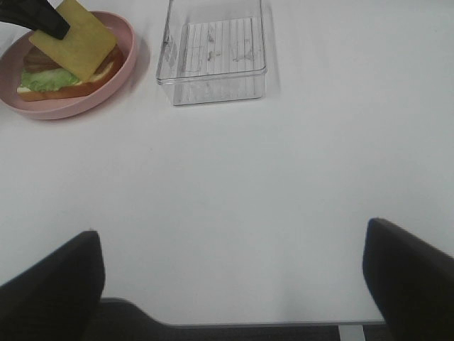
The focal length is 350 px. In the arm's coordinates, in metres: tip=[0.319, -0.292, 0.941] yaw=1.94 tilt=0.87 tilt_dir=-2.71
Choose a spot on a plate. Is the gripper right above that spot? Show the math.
Plate: at (50, 109)
Where the gripper would land: (240, 312)
Gap right in the image: about -0.228 m
Gap up in the image: about 0.235 m
Image right, in the arm's axes = (cos(yaw), sin(yaw)) = (cos(1.94), sin(1.94)) = (-0.361, 0.933)
Image up, in the arm's axes = (-sin(yaw), cos(yaw)) = (-0.933, -0.361)
Move = gap right * image right + gap up * image up = -0.228 * (-0.361, 0.933) + 0.235 * (-0.933, -0.361) = (-0.137, -0.298) m
New position = tip + move = (0.319, -0.292) + (-0.137, -0.298) = (0.182, -0.590) m
Distance to move = sqrt((-0.137)^2 + (-0.298)^2) = 0.328 m
Lined up (within 0.02 m)? 0.328 >= 0.02, so no
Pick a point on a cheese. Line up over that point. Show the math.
Cheese: at (89, 42)
Where the gripper would land: (240, 312)
Gap right in the image: about -0.185 m
Gap up in the image: about 0.321 m
Image right, in the arm's axes = (cos(yaw), sin(yaw)) = (cos(1.94), sin(1.94)) = (-0.361, 0.933)
Image up, in the arm's axes = (-sin(yaw), cos(yaw)) = (-0.933, -0.361)
Move = gap right * image right + gap up * image up = -0.185 * (-0.361, 0.933) + 0.321 * (-0.933, -0.361) = (-0.233, -0.288) m
New position = tip + move = (0.319, -0.292) + (-0.233, -0.288) = (0.086, -0.580) m
Distance to move = sqrt((-0.233)^2 + (-0.288)^2) = 0.370 m
Lined up before the move (within 0.02 m)? 0.370 >= 0.02, so no
